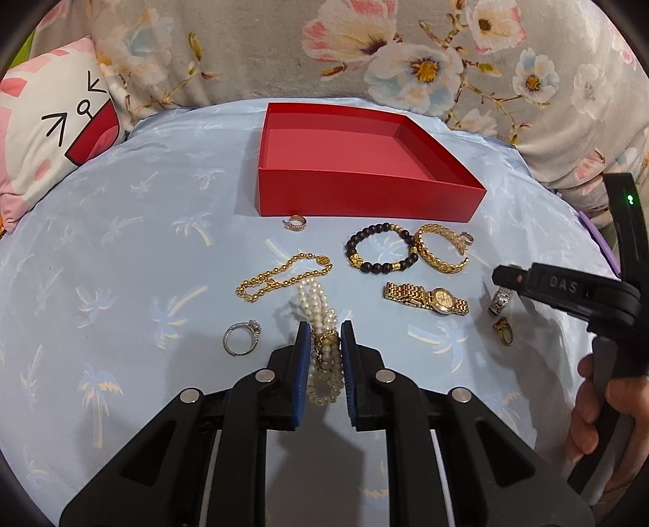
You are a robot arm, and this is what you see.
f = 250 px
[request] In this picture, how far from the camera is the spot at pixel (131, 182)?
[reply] I'd estimate 23.6 cm.
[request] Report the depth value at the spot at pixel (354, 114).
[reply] 36.2 cm, roughly.
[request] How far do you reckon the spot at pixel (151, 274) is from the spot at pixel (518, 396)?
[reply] Best guess: 28.9 cm.
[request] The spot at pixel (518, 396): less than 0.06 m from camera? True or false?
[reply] False.
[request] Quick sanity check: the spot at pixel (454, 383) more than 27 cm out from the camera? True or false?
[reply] False.
